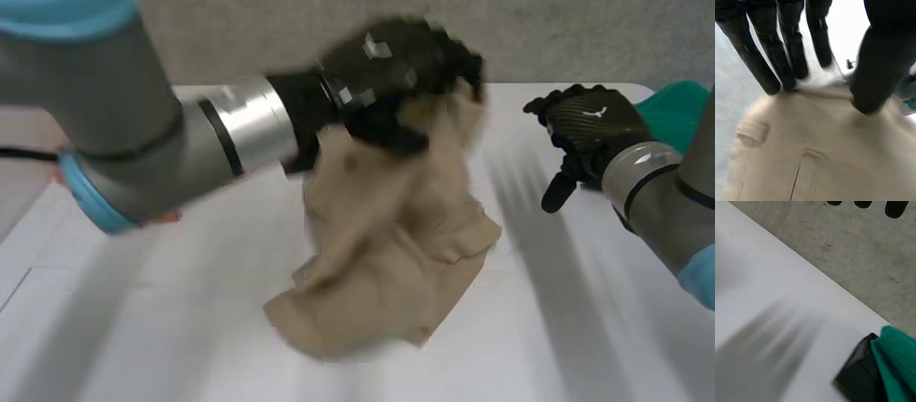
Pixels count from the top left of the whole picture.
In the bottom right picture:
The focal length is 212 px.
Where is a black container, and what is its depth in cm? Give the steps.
Pixel: (857, 380)
Edge pixels: (835, 377), (879, 371)
Span in pixels = √((879 − 835)² + (377 − 371)²) = 44 px
Actual span ≈ 5.8 cm
Distance from the camera = focal length × actual span / span in pixels = 212 × 5.8 / 44 = 27.9 cm
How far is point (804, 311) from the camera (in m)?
0.408
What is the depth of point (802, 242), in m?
0.654
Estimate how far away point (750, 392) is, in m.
0.228
